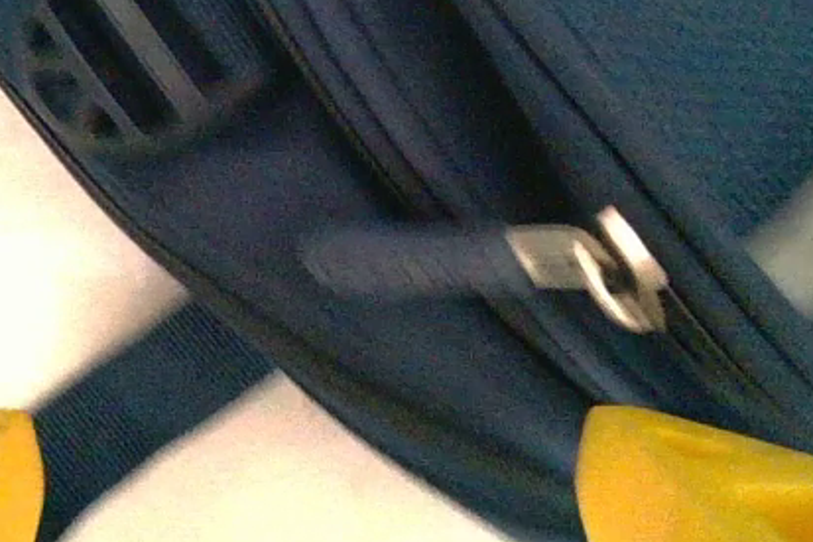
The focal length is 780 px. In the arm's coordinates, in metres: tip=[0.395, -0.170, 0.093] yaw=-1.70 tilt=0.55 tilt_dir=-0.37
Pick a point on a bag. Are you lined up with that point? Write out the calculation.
Bag: pixel (463, 176)
Spot straight below the gripper: (282, 396)
Gap right in the picture: about 0.020 m
Gap up in the picture: about 0.033 m
Picture right, in the arm's axes = (cos(yaw), sin(yaw)) = (cos(-1.70), sin(-1.70)) = (-0.129, -0.992)
Picture up, in the arm's axes = (-sin(yaw), cos(yaw)) = (0.992, -0.129)
Move = gap right * picture right + gap up * picture up = 0.020 * (-0.129, -0.992) + 0.033 * (0.992, -0.129) = (0.030, -0.024) m
Target = tip + move = (0.395, -0.170) + (0.030, -0.024) = (0.425, -0.194) m
Distance to move = sqrt(0.030^2 + (-0.024)^2) = 0.038 m
Lined up (within 0.02 m)? 0.038 >= 0.02, so no
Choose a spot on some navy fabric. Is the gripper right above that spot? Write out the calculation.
Navy fabric: pixel (158, 389)
Spot straight below the gripper: (282, 396)
Gap right in the picture: about -0.021 m
Gap up in the picture: about -0.006 m
Picture right, in the arm's axes = (cos(yaw), sin(yaw)) = (cos(-1.70), sin(-1.70)) = (-0.129, -0.992)
Picture up, in the arm's axes = (-sin(yaw), cos(yaw)) = (0.992, -0.129)
Move = gap right * picture right + gap up * picture up = -0.021 * (-0.129, -0.992) + (-0.006) * (0.992, -0.129) = (-0.003, 0.022) m
Target = tip + move = (0.395, -0.170) + (-0.003, 0.022) = (0.392, -0.148) m
Distance to move = sqrt((-0.003)^2 + 0.022^2) = 0.022 m
Lined up (within 0.02 m)? 0.022 >= 0.02, so no
